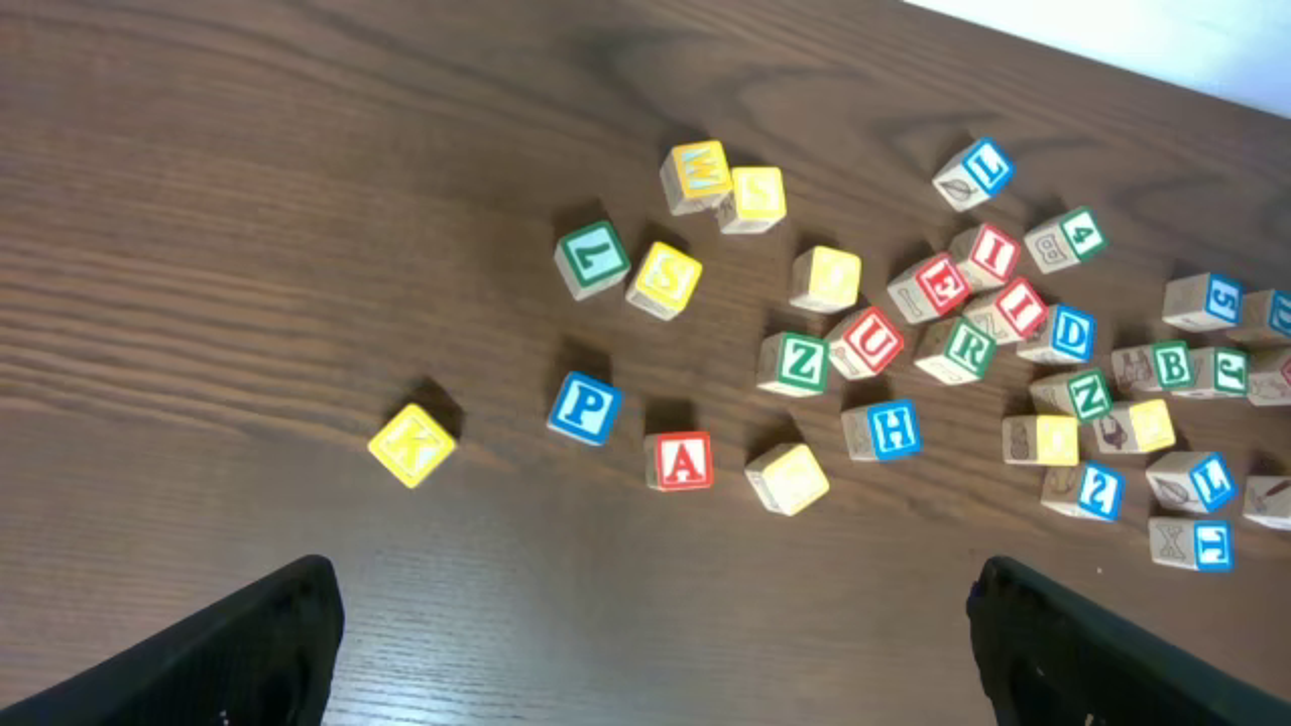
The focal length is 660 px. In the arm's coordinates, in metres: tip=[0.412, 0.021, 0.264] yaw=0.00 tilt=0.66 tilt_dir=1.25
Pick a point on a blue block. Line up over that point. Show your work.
Blue block: pixel (585, 412)
Spot straight below the gripper: (527, 502)
Gap right in the picture ~ 0.026 m
Gap up in the picture ~ 0.047 m
Picture right, in the arm's axes = (cos(yaw), sin(yaw)) = (cos(0.00), sin(0.00)) = (1.000, 0.000)
Picture up, in the arm's axes = (-sin(yaw), cos(yaw)) = (0.000, 1.000)
Move = gap right * picture right + gap up * picture up = 0.026 * (1.000, 0.000) + 0.047 * (0.000, 1.000) = (0.026, 0.047) m
Target = tip + move = (0.412, 0.021) + (0.026, 0.047) = (0.438, 0.068) m
Length of the move = sqrt(0.026**2 + 0.047**2) = 0.054 m
Lined up to begin with (within 0.02 m)? 0.054 >= 0.02, so no
